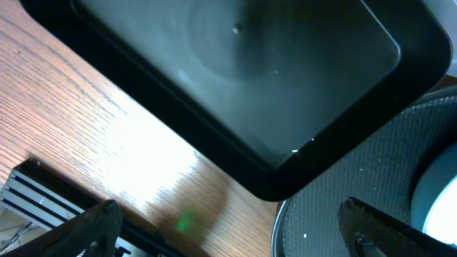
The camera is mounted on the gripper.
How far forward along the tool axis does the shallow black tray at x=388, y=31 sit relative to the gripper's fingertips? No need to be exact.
14 centimeters.
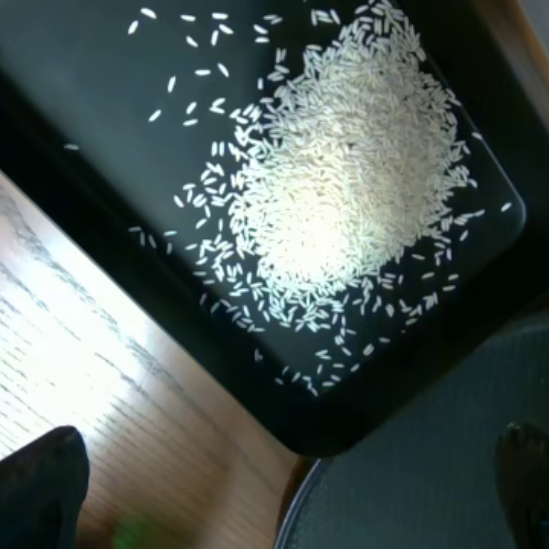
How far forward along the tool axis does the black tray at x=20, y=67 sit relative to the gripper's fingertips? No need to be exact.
16 centimeters.
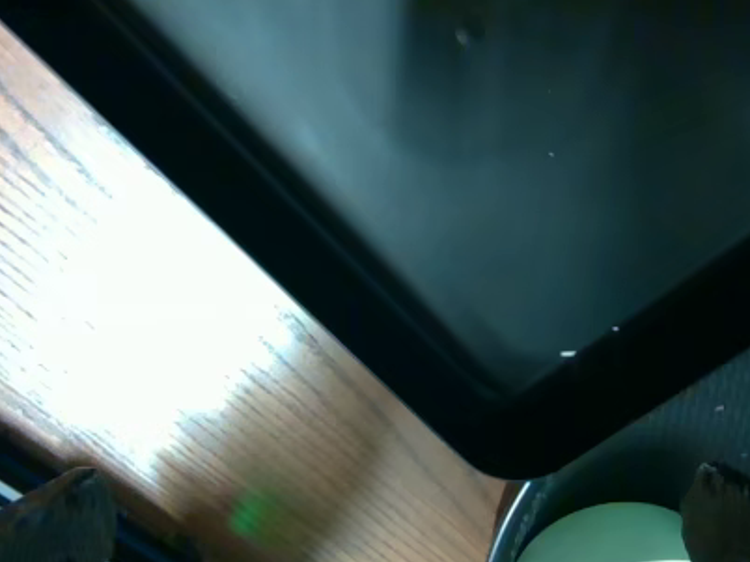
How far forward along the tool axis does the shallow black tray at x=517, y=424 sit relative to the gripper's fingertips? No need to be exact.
13 centimeters.
